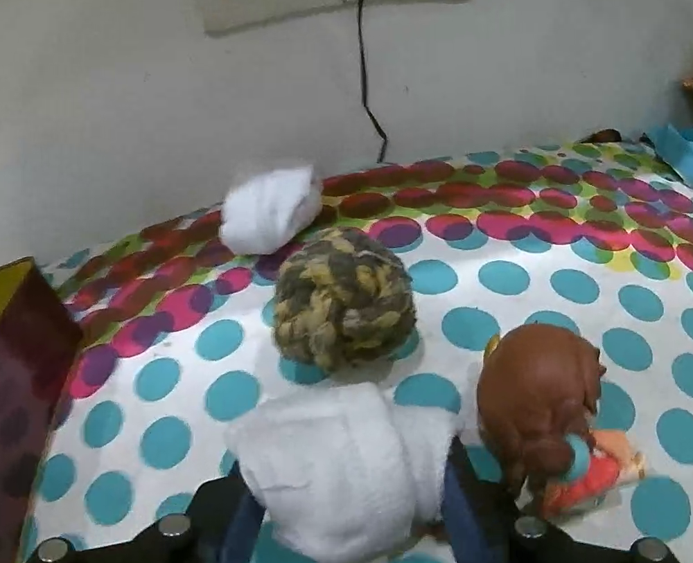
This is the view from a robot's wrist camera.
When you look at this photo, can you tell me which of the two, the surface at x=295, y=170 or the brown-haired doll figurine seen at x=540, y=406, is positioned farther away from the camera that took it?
the surface at x=295, y=170

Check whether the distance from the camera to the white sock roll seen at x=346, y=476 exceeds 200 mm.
no

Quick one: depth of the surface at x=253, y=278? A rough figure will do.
220 mm

